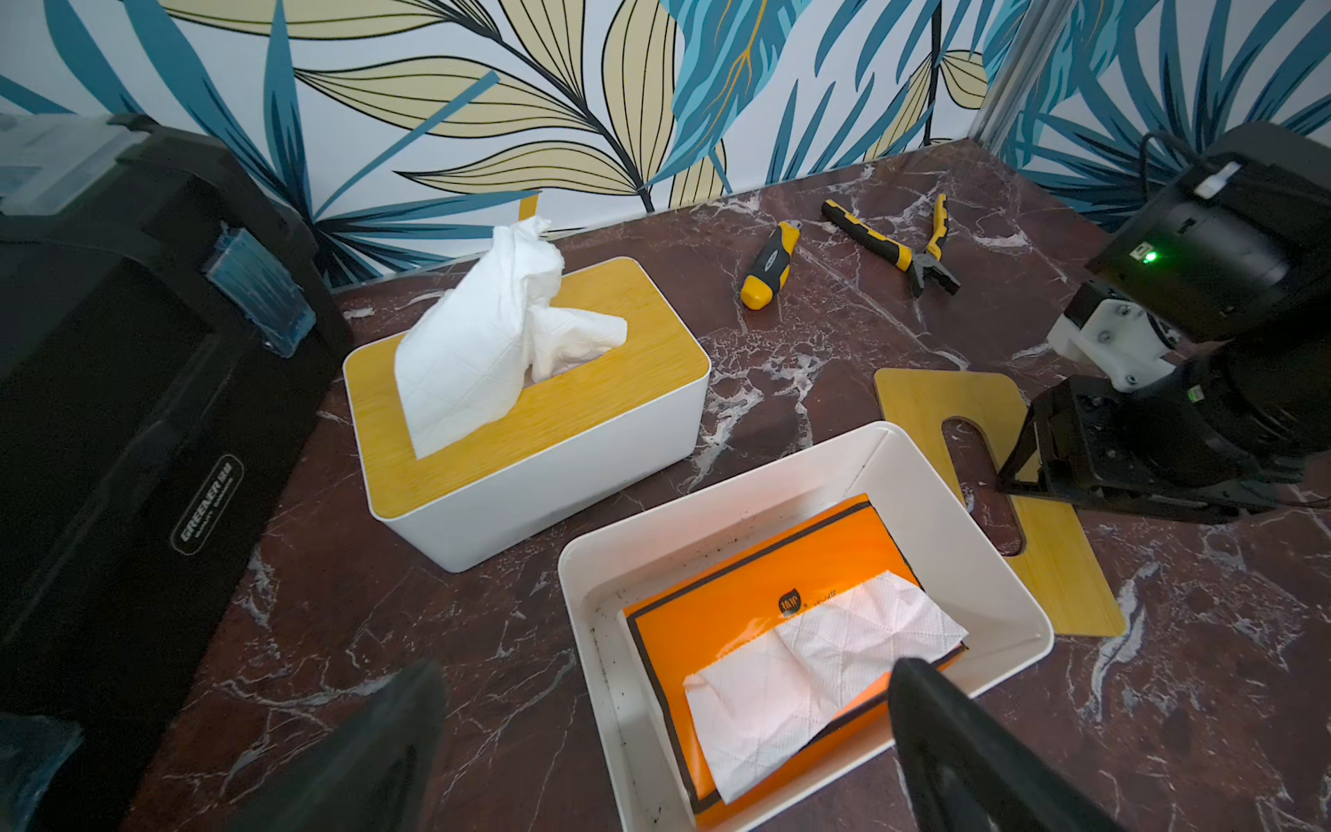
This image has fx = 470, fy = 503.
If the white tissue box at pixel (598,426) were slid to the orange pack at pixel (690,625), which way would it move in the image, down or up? Down.
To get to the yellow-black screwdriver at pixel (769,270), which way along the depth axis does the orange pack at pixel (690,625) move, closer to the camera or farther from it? Farther.
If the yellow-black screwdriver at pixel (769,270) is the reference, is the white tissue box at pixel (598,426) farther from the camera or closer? Closer.
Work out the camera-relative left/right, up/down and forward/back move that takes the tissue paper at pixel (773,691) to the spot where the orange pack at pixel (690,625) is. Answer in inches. 1.5 in to the left, 0.8 in up, 0.7 in forward.
